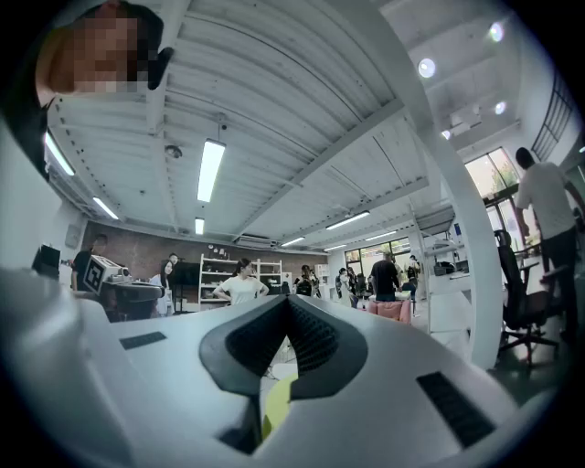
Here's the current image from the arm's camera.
How much more distant from the viewpoint is pixel column 269, row 168 than pixel column 249, row 105? -> 0.95 meters.
Is pixel column 183, row 186 nearer than 1 meter to the camera or not? -> No.
Camera-to-pixel column 381, row 187 range? -> About 2.51 meters.
